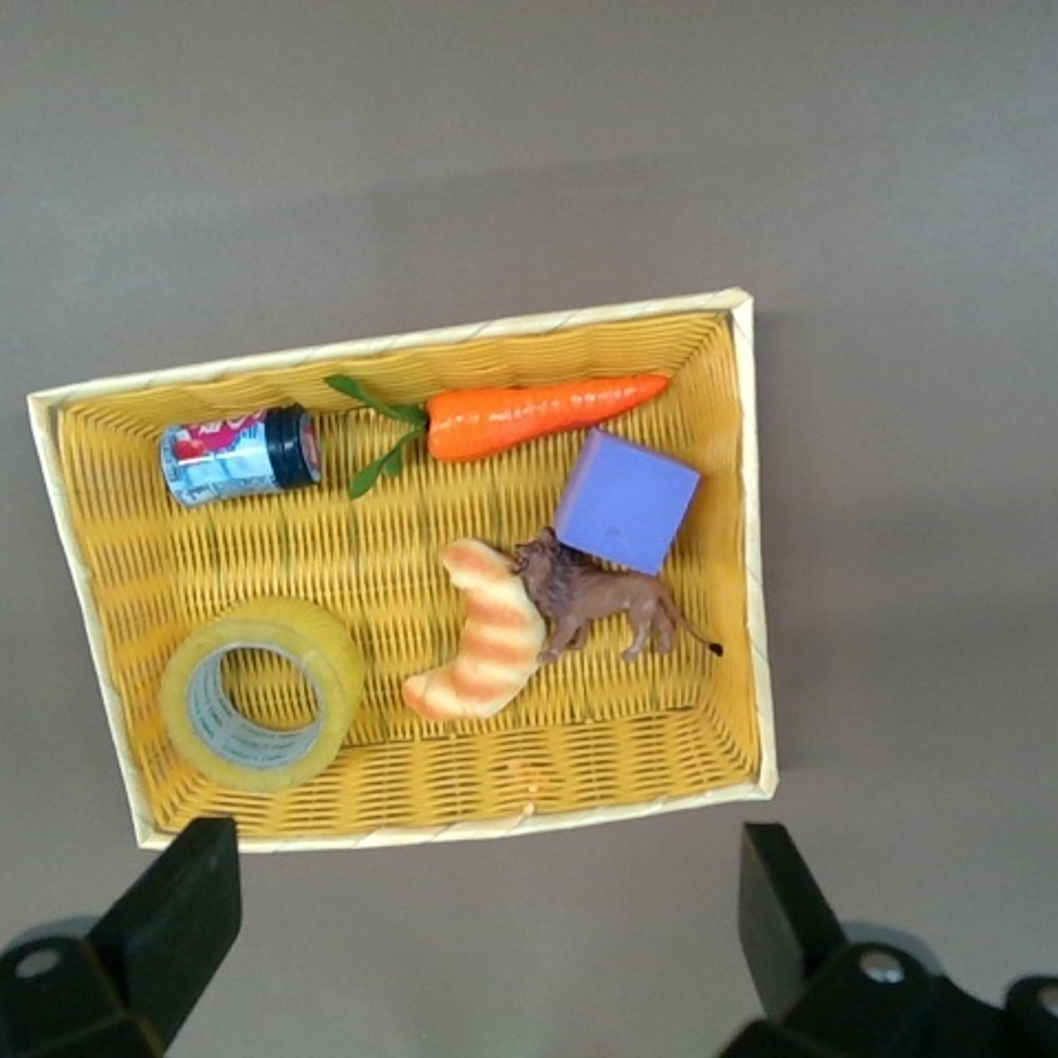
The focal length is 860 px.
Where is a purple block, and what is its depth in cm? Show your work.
Pixel: (624, 501)
Opposite edges: (569, 479), (678, 526)
Span in the image = √((678 - 569)² + (526 - 479)²) = 119 px
Physical span ≈ 6.5 cm
Depth = focal length · physical span / span in the image = 860 · 6.5 / 119 = 47.0 cm
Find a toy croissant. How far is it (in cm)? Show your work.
Pixel: (501, 638)
Opposite edges: (459, 716), (506, 555)
Span in the image = √((506 - 459)² + (716 - 555)²) = 168 px
Physical span ≈ 10.4 cm
Depth = focal length · physical span / span in the image = 860 · 10.4 / 168 = 53.2 cm
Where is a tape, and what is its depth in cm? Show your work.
Pixel: (247, 754)
Opposite edges: (180, 749), (350, 644)
Span in the image = √((350 - 180)² + (749 - 644)²) = 200 px
Physical span ≈ 11.9 cm
Depth = focal length · physical span / span in the image = 860 · 11.9 / 200 = 51.2 cm
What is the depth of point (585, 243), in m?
0.499
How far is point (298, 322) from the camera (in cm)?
50.8
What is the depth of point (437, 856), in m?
0.579
